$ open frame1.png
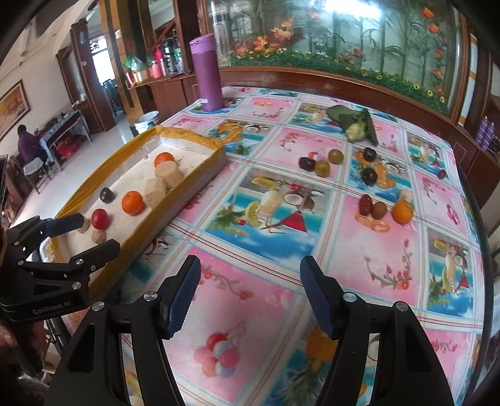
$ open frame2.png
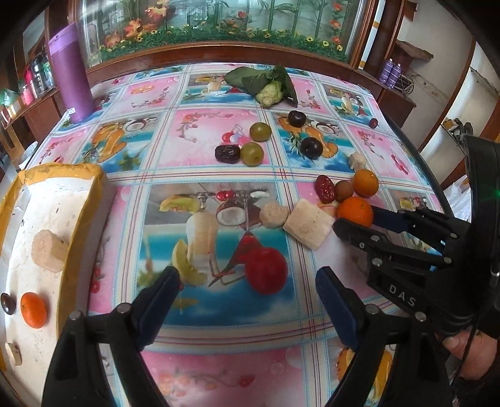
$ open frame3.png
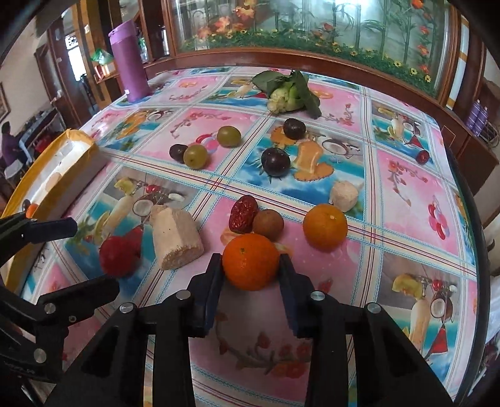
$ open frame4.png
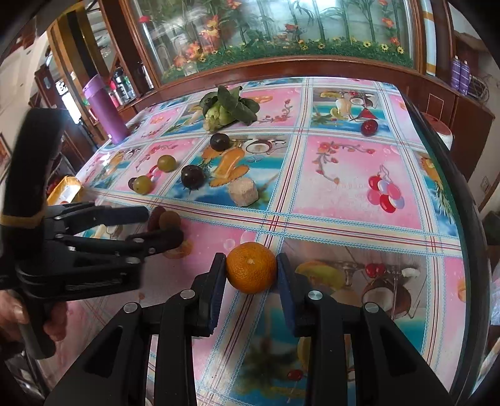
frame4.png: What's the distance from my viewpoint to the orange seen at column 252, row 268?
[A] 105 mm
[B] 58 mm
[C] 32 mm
A
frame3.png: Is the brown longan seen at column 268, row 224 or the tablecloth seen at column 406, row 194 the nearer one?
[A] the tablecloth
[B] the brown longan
B
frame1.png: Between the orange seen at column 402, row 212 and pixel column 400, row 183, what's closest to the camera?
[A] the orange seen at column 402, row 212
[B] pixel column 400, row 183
A
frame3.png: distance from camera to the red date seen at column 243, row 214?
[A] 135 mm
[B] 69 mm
A
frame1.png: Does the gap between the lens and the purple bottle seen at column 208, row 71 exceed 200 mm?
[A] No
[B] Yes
B
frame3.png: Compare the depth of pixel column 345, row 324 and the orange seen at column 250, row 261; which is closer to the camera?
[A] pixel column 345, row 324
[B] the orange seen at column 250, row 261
A
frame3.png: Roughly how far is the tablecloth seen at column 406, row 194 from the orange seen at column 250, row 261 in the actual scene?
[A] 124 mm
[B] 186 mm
B
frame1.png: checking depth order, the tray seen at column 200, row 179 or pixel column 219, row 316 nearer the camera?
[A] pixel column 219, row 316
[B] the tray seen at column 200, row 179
A
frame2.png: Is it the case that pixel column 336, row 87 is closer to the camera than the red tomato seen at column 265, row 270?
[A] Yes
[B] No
B
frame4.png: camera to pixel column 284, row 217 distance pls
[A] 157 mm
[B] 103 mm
A
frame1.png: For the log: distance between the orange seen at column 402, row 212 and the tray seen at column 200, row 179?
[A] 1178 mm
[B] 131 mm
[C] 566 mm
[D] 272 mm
D
